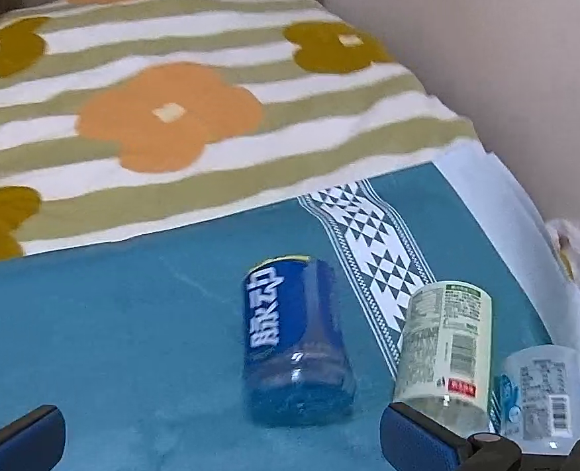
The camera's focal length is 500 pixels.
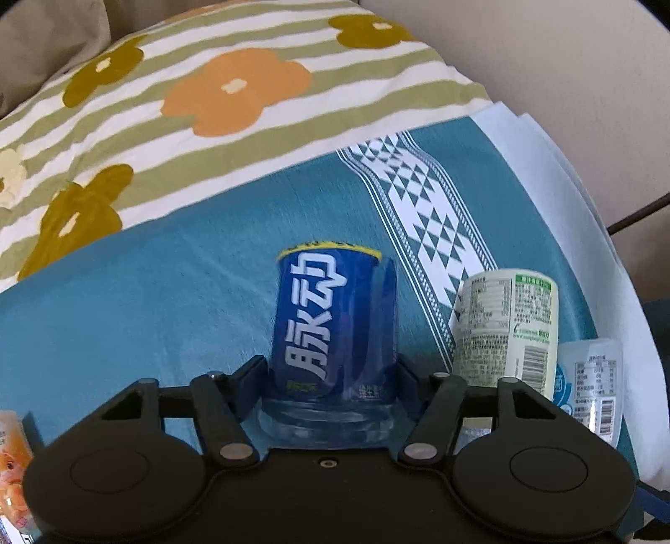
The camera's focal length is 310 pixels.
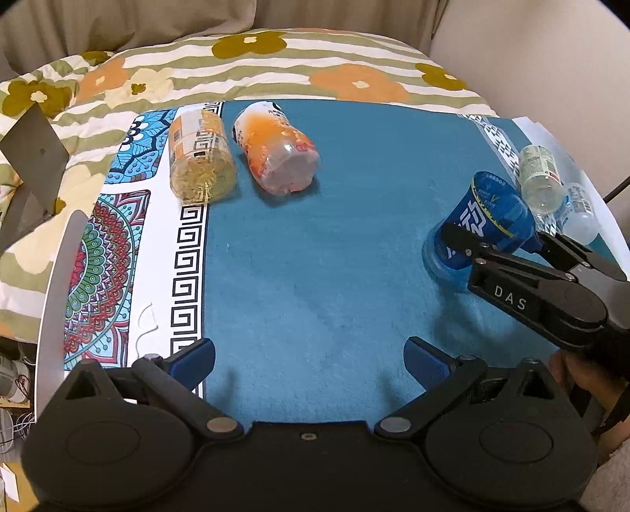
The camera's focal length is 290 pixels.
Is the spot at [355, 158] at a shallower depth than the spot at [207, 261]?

No

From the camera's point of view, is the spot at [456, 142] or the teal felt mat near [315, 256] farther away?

The spot at [456, 142]

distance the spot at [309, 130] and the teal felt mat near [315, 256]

Around 172mm

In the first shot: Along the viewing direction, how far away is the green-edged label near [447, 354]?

Around 267mm

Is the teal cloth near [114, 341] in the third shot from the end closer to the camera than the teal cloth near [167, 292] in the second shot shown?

No

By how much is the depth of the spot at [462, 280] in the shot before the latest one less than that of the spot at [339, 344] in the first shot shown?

65mm

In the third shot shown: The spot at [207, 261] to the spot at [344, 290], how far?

Around 113mm

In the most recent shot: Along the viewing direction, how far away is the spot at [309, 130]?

Around 317mm

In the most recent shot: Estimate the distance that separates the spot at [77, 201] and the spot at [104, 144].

Around 197mm

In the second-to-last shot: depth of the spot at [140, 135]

Around 446mm

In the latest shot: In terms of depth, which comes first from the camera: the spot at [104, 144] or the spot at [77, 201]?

The spot at [77, 201]

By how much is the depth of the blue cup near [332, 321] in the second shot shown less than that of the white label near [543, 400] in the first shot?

138mm

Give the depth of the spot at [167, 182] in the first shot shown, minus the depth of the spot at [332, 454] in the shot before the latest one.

599mm

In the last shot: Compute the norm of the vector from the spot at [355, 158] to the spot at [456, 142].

Around 170mm

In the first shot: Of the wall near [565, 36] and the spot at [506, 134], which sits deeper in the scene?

The spot at [506, 134]

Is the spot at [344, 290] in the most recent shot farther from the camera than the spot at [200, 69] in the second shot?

No

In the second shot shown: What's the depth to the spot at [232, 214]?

Around 204mm

